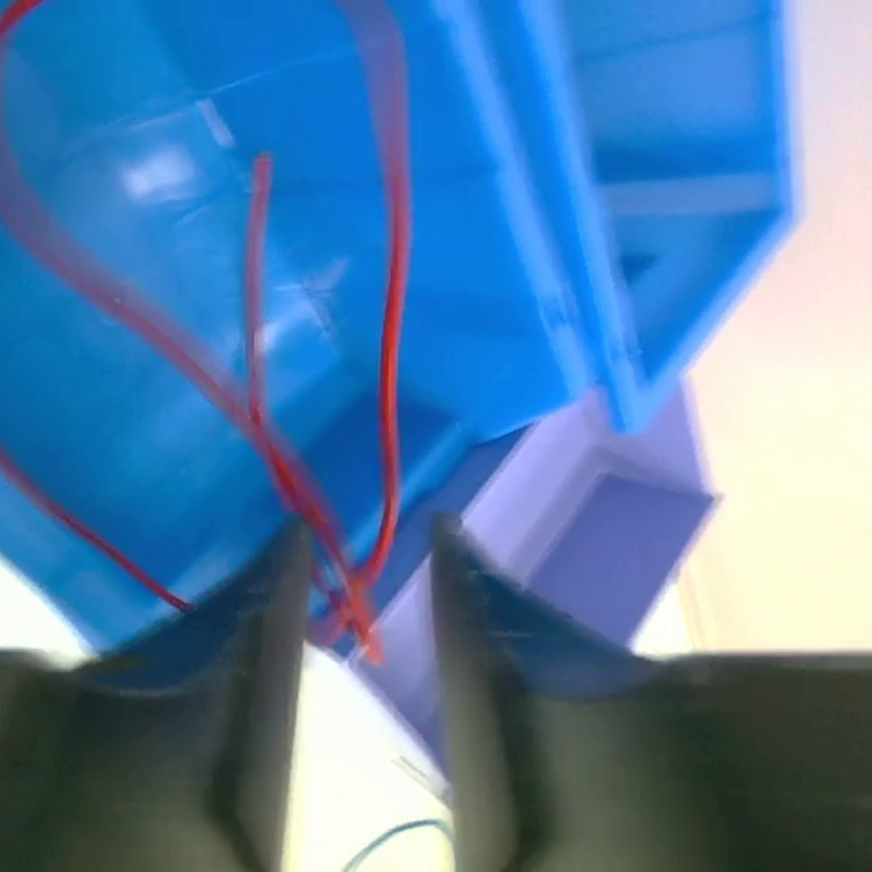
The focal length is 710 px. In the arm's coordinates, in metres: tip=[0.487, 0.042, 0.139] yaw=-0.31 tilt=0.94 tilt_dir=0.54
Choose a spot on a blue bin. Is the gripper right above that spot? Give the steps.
Blue bin: pixel (144, 104)
Going straight down, the gripper lands at: (125, 433)
Gap right in the picture ≈ 0.013 m
Gap up in the picture ≈ 0.104 m
Picture right, in the arm's axes = (cos(yaw), sin(yaw)) = (cos(-0.31), sin(-0.31)) = (0.952, -0.305)
Picture up, in the arm's axes = (-sin(yaw), cos(yaw)) = (0.305, 0.952)
Move = gap right · picture right + gap up · picture up = 0.013 · (0.952, -0.305) + 0.104 · (0.305, 0.952) = (0.044, 0.095) m
Goal = tip + move = (0.487, 0.042) + (0.044, 0.095) = (0.531, 0.137) m
Distance to move = √(0.044² + 0.095²) = 0.105 m
Lined up (within 0.02 m)? 0.105 ≥ 0.02, so no
